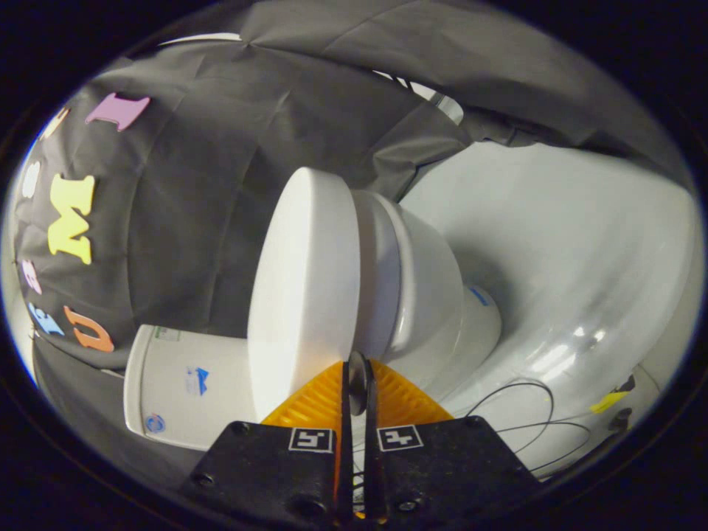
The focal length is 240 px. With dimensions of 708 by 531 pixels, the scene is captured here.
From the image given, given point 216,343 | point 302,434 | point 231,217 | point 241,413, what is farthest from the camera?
point 231,217

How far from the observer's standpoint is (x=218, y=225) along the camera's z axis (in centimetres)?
77.4

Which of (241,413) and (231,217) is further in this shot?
(231,217)

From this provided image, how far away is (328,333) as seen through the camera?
0.125m

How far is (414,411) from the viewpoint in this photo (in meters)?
0.080

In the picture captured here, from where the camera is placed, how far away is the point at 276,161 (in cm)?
71.5

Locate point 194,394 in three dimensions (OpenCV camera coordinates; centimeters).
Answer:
(-33.6, 30.8, 33.4)

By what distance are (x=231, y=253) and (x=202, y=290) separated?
247mm

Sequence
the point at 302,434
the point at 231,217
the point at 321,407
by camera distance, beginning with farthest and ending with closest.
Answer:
the point at 231,217 → the point at 321,407 → the point at 302,434

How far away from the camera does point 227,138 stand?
0.589m

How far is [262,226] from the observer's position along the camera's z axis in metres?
0.867

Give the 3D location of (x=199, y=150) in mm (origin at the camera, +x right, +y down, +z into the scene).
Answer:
(-510, -440, 565)

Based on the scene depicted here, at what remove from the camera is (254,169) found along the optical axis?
707mm

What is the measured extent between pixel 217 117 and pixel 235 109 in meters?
0.068

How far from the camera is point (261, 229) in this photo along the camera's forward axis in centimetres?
87.4

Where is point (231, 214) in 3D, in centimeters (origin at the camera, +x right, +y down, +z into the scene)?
(-45.2, -21.9, 78.0)

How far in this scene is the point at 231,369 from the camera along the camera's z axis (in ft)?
1.468

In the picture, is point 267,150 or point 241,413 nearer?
point 241,413

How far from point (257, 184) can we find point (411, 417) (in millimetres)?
862

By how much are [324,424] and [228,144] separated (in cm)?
85.6

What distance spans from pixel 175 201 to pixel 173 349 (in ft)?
1.852

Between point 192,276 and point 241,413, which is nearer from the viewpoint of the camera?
point 241,413

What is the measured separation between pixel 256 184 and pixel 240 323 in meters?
0.780
